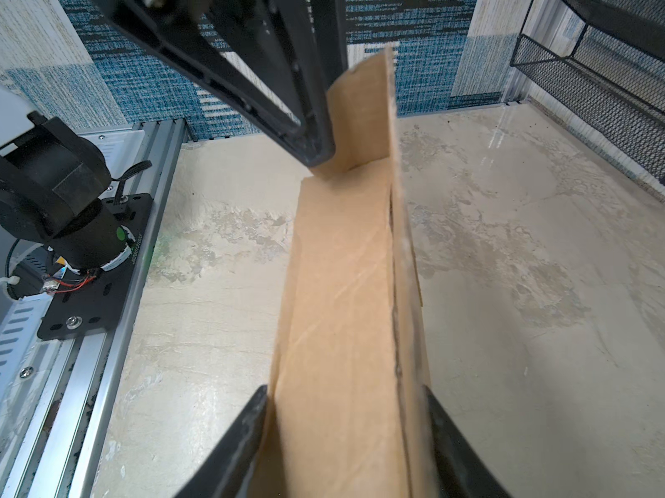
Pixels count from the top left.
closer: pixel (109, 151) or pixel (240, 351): pixel (240, 351)
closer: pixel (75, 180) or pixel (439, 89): pixel (75, 180)
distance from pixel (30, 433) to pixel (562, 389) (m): 0.467
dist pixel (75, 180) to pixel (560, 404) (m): 0.473
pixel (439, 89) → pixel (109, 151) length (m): 0.655
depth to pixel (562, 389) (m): 0.249
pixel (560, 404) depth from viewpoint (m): 0.243
